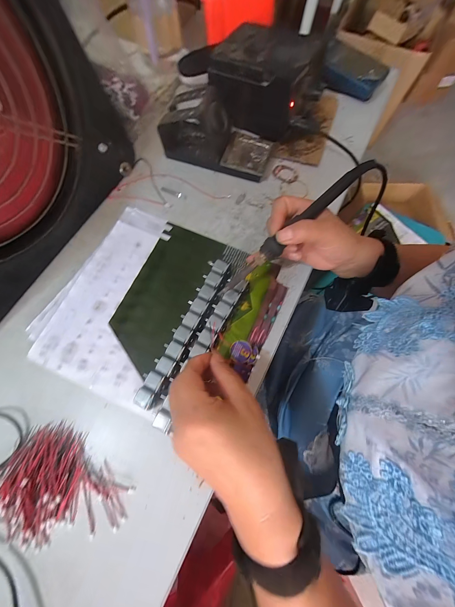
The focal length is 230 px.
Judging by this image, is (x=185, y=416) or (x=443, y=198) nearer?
(x=185, y=416)

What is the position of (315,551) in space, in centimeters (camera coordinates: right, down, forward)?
(6.3, 17.6, 16.4)

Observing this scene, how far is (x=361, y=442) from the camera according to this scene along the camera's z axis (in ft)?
0.609

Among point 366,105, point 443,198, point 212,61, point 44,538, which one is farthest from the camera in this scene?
point 443,198

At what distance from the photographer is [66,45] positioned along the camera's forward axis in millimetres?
253

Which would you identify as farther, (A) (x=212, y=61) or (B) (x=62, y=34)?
(A) (x=212, y=61)

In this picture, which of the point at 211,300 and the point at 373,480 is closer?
the point at 373,480

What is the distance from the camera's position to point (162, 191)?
360 mm

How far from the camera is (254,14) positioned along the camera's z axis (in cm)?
50.6

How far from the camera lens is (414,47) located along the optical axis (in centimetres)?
112.8

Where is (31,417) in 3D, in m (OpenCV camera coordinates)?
(-0.220, 0.128, 0.257)

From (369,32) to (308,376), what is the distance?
142.3 centimetres

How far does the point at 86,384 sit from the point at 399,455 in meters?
0.301

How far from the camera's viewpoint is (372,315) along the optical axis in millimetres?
231

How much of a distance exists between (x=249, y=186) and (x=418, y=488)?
381 millimetres

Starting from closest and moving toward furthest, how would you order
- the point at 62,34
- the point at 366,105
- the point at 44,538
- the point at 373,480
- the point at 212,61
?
1. the point at 373,480
2. the point at 44,538
3. the point at 62,34
4. the point at 212,61
5. the point at 366,105

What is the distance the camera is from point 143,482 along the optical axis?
9.44 inches

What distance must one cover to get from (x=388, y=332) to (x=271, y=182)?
0.276m

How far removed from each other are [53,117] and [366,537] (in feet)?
1.561

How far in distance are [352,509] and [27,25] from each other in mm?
500

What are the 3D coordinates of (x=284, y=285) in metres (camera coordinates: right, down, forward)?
(0.076, -0.024, 0.314)

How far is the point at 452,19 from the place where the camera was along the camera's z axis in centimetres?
116.9

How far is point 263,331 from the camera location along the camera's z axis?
0.290 metres
